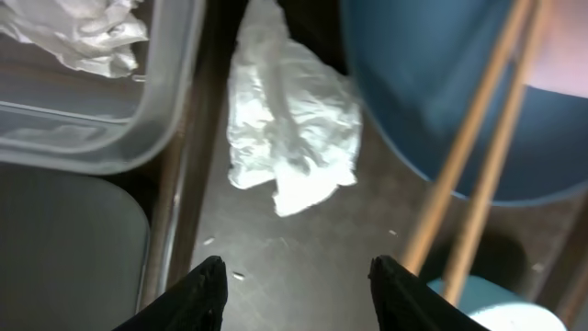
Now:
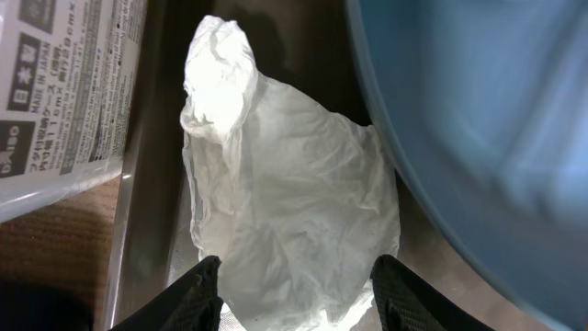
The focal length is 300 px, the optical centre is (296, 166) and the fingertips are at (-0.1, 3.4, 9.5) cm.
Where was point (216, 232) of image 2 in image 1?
[245, 135]
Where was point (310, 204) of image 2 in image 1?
[310, 119]
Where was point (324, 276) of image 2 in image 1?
[318, 161]
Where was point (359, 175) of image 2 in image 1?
[340, 104]
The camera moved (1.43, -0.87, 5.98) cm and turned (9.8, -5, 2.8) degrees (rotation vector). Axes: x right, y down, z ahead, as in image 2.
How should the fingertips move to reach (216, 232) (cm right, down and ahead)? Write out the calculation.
Same point in image 1: (245, 135)
Lens distortion: small
Without the rotation = (245, 135) rotated by (-9.8, 5, -2.8) degrees = (272, 188)
Parallax in x = 272 - 216 = 56 px
Pixels from centre = 272 - 296 = -24 px
Depth = (focal length * move right - pixels from centre * move ahead) / parallax = (300 * 1.43 - (-24) * 5.98) / 56 = (429 - (-143.52)) / 56 = 572.52 / 56 = 10.2 cm
Right of the camera = (x - centre x) * depth / focal length = (216 - 296) * 10.2 / 300 = -2.7 cm
Down from the camera = (y - centre y) * depth / focal length = (232 - 166) * 10.2 / 300 = 2.2 cm
From the fingertips = (right, down, depth) - fingertips = (-2.7, 2.2, 10.2) - (-0.1, 3.4, 9.5) = (-2.6, -1.2, 0.7) cm
Between the fingers? maybe
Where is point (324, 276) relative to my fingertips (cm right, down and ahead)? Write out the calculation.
Same point in image 1: (318, 161)
Lens distortion: small
Without the rotation = (318, 161) rotated by (-9.8, 5, -2.8) degrees = (346, 211)
Parallax in y = 211 - 276 = -65 px
Pixels from centre = 211 - 166 = 45 px
Depth = (focal length * move down - pixels from centre * move ahead) / parallax = (300 * (-0.87) - 45 * 5.98) / (-65) = (-261 - 269.1) / (-65) = -530.1 / (-65) = 8.2 cm
Right of the camera = (x - centre x) * depth / focal length = (324 - 296) * 8.2 / 300 = 0.8 cm
Down from the camera = (y - centre y) * depth / focal length = (276 - 166) * 8.2 / 300 = 3.0 cm
From the fingertips = (right, down, depth) - fingertips = (0.8, 3.0, 8.2) - (-0.1, 3.4, 9.5) = (0.9, -0.4, -1.3) cm
Between the fingers? yes
